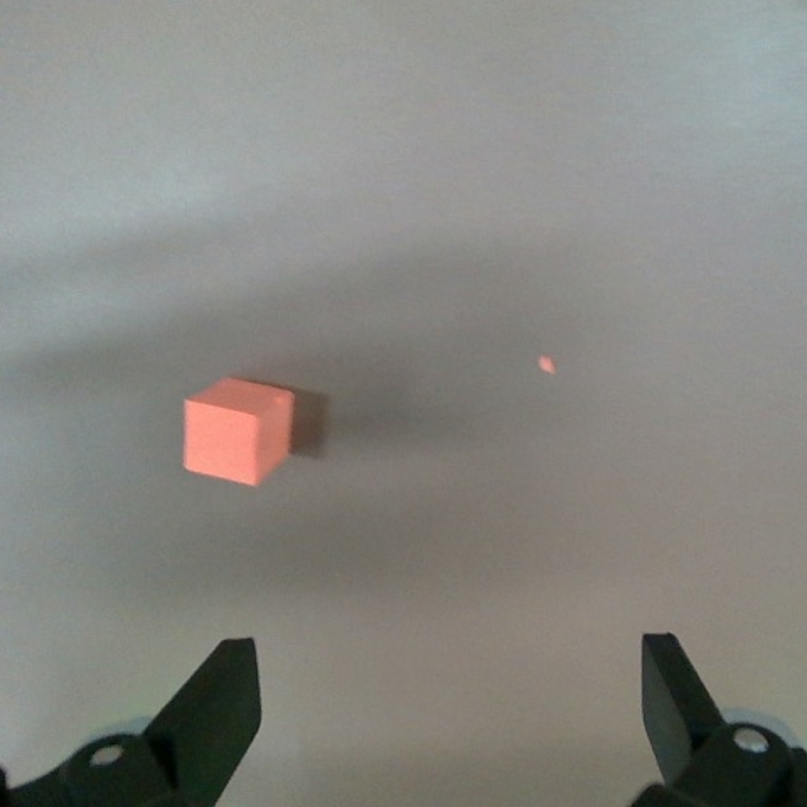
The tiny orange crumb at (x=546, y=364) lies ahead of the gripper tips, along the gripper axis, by 0.35 metres.
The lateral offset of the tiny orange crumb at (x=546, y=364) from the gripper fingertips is 0.05 metres right.
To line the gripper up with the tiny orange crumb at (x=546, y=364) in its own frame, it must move 0.05 metres up.
